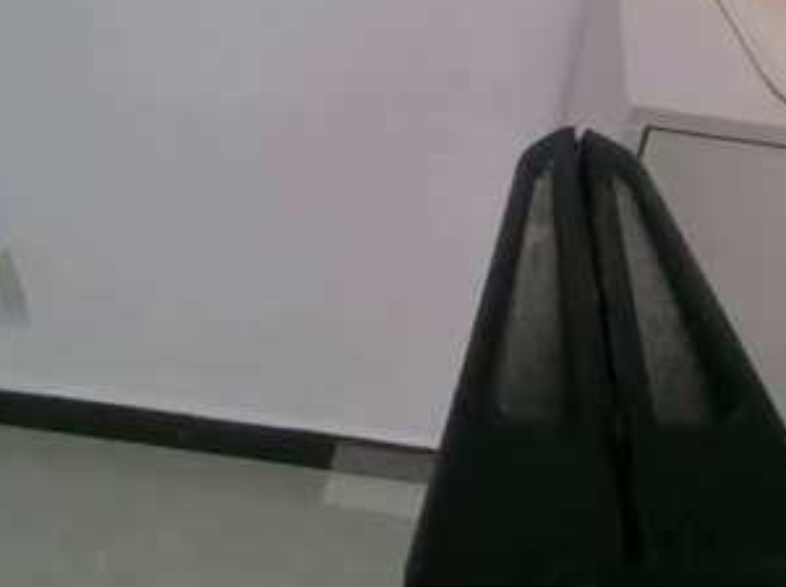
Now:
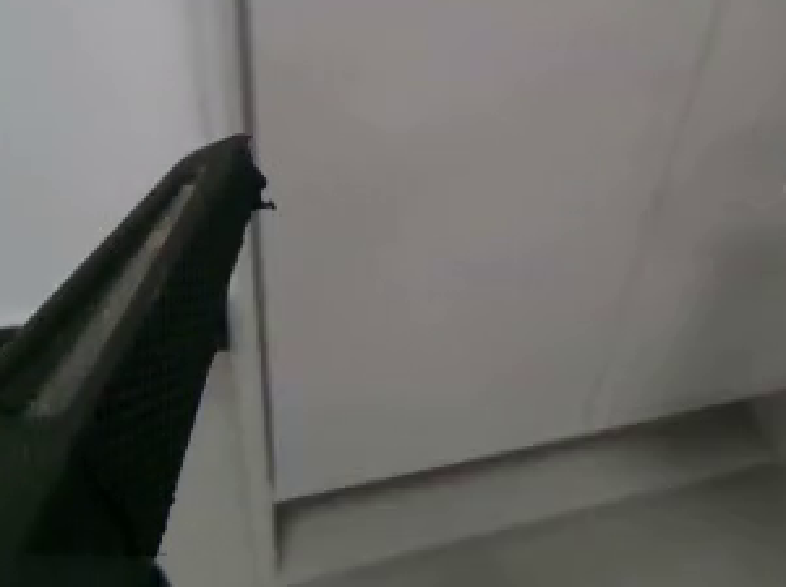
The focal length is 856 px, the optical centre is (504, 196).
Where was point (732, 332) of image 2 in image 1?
out of view
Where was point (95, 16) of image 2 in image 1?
[470, 263]
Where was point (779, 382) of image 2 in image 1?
out of view
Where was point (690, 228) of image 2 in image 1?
out of view
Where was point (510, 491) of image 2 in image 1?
out of view
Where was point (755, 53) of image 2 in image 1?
out of view
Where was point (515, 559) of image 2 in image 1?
out of view
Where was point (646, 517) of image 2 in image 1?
out of view
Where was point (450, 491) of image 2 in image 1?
out of view
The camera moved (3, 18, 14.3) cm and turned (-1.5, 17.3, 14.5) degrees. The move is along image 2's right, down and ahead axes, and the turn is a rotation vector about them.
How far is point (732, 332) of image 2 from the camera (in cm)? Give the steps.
Same point in image 1: out of view, so can't triangulate
Depth ≈ 58.2 cm
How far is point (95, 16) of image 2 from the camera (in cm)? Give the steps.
Same point in image 1: (470, 263)
Lens distortion: small
Corrected for the turn = (470, 263) rotated by (1.5, -17.3, -14.5) degrees = (219, 284)
Shift in y = 284 - 16 = 268 px
Pixels from centre = 284 - 196 = 88 px
Depth = (focal length · move down - pixels from centre · move ahead) / shift = (856 · 18 - 88 · 14.3) / 268 = (15408 - 1258.4) / 268 = 14149.6 / 268 = 52.8 cm
